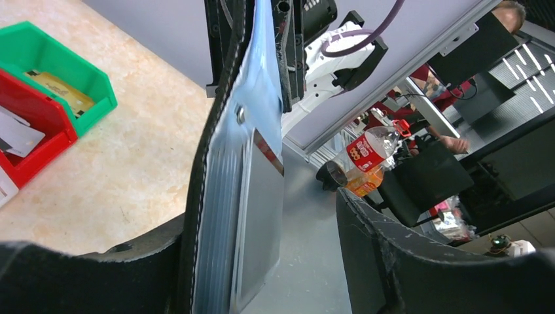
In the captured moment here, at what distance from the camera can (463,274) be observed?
0.045 meters

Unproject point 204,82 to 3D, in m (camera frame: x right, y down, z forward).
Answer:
(-0.248, -0.240, 0.902)

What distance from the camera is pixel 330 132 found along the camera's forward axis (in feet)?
3.194

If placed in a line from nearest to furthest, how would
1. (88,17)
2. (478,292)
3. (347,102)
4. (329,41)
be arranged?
(478,292) → (329,41) → (88,17) → (347,102)

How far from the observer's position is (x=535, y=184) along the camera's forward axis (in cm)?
375.7

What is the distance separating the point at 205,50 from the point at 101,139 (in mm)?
437

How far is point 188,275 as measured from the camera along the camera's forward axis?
2.85 inches

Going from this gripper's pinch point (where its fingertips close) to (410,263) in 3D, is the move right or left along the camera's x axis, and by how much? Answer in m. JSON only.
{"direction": "right", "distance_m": 0.028}

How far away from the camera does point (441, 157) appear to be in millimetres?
2695

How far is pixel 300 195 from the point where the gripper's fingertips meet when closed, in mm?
718

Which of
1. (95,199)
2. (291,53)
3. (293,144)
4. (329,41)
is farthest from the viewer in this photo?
(293,144)

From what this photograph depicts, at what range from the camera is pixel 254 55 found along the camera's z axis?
0.088 metres

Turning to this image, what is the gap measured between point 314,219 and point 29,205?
25.14 inches

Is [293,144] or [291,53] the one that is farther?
[293,144]

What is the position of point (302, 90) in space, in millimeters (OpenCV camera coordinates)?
(16, -53, 227)

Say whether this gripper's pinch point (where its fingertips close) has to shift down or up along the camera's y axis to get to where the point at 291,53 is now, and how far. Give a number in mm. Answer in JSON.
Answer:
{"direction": "up", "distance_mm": 96}

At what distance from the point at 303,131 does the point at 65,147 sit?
2.264ft

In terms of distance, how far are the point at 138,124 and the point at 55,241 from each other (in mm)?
284

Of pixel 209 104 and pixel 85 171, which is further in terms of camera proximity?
pixel 209 104

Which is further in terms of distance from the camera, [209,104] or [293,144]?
[293,144]

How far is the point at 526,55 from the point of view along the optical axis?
4.336 meters

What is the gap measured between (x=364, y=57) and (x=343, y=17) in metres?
0.335

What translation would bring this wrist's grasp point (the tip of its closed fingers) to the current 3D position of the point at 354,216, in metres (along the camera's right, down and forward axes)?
(0.027, 0.003, -0.042)

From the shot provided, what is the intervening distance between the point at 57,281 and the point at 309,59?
400mm

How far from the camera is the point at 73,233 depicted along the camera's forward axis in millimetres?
411

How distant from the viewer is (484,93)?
4.239 m

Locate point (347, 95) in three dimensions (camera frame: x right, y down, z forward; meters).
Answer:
(0.208, -0.194, 0.895)
